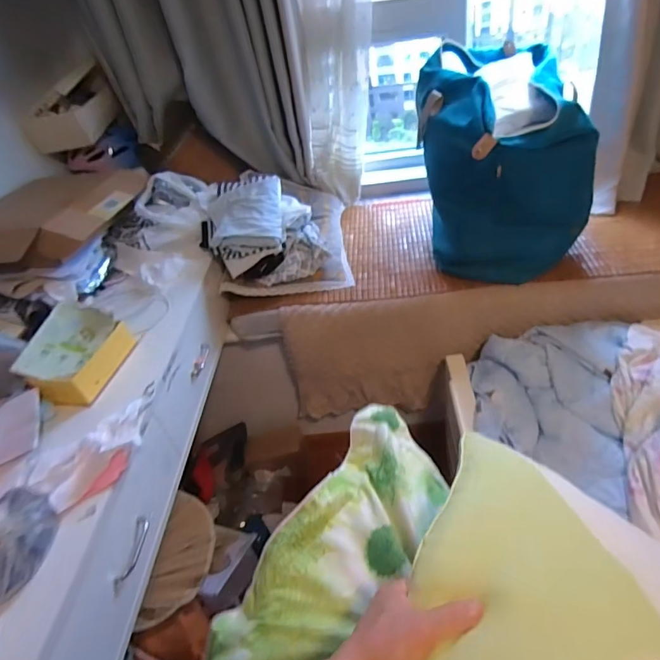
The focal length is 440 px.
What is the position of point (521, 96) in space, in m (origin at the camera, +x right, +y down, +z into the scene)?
(0.465, -0.565, 1.008)

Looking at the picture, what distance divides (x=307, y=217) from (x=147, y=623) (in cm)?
104.3

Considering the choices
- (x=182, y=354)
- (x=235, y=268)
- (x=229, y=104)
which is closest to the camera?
(x=182, y=354)

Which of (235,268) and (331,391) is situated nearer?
(235,268)

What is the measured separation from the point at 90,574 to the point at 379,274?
0.884 m

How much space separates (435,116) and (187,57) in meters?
0.713

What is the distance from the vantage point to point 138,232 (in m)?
1.165

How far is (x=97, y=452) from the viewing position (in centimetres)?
73.1

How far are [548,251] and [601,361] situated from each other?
30.1 cm

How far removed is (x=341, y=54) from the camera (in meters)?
1.319

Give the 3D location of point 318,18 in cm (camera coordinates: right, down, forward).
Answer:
(-2.5, -90.2, 126.3)

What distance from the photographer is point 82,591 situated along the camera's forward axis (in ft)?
2.210

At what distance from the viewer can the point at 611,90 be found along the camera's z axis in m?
1.147

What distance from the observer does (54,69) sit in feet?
4.176

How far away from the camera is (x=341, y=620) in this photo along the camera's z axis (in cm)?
45.3

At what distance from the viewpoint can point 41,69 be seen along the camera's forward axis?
1.241 metres

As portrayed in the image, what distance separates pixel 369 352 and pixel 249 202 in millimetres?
518

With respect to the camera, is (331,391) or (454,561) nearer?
(454,561)

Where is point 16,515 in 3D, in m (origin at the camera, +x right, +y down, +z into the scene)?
(-0.421, 0.251, 0.669)

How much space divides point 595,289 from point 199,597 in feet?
4.132

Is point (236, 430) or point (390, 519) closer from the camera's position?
point (390, 519)

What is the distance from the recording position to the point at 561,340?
1.081 metres

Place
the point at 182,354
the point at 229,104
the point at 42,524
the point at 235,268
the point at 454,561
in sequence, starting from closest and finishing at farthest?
the point at 454,561
the point at 42,524
the point at 182,354
the point at 235,268
the point at 229,104
